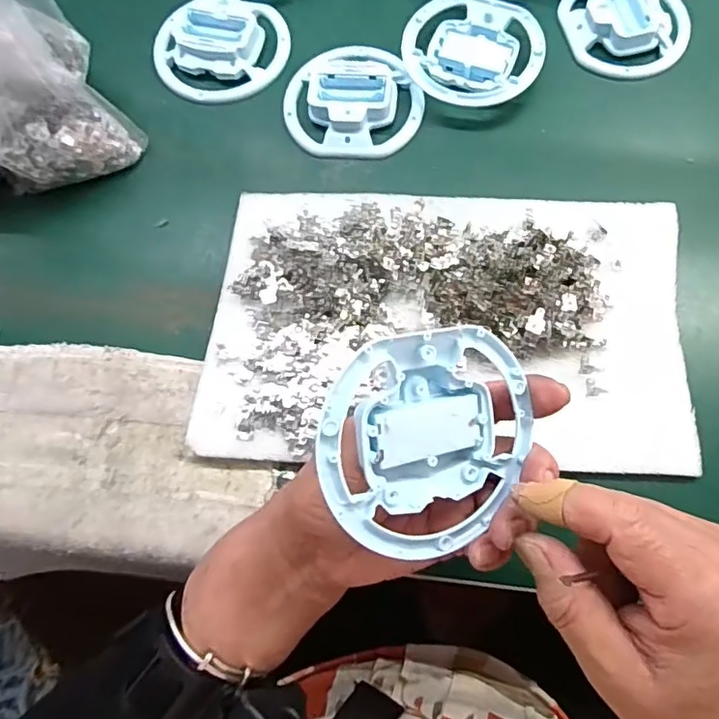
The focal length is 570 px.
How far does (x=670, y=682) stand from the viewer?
0.194m

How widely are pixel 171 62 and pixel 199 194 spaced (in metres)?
0.125

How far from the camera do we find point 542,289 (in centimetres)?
34.8

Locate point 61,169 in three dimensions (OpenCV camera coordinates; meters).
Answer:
(-0.204, -0.135, 0.444)

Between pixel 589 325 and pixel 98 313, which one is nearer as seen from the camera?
pixel 589 325

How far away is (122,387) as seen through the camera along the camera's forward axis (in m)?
0.401

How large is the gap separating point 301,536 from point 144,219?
0.278 metres

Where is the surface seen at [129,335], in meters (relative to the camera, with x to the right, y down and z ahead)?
(-0.149, -0.017, 0.418)

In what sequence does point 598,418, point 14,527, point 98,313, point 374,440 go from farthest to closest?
point 98,313 → point 14,527 → point 598,418 → point 374,440

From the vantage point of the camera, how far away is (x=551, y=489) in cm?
21.8

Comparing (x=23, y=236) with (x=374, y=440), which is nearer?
(x=374, y=440)

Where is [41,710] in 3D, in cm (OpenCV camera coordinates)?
(-15.7, 17.9, 32.9)

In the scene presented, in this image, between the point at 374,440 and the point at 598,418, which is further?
the point at 598,418

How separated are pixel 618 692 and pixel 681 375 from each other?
21.0cm

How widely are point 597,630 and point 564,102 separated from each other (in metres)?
0.374

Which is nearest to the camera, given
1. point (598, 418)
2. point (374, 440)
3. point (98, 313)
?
point (374, 440)

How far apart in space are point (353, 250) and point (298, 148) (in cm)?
10.9

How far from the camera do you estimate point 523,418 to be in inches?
10.60

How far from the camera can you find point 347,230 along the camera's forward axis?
0.397m

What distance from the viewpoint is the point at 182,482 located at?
37.7 cm

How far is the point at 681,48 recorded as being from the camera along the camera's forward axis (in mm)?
419

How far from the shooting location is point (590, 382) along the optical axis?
0.343 meters

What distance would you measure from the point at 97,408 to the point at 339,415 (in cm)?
22.5
